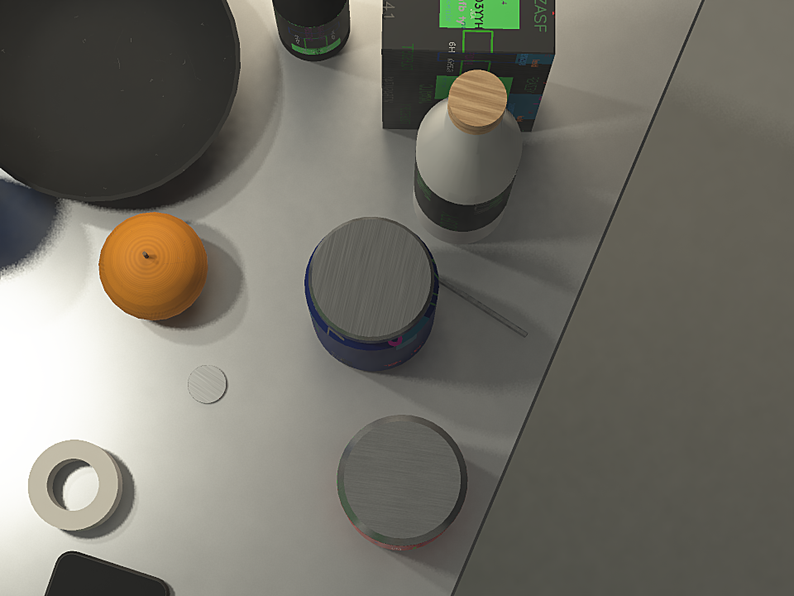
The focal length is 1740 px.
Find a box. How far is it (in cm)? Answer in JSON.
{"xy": [460, 46], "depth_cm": 96.5}
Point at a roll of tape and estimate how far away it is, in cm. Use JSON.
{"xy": [48, 473], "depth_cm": 107.1}
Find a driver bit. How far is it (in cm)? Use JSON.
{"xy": [482, 307], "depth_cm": 110.5}
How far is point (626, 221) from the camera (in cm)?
192.1
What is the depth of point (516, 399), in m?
1.10
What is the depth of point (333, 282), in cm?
98.9
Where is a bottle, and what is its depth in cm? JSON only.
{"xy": [466, 160], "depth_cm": 94.9}
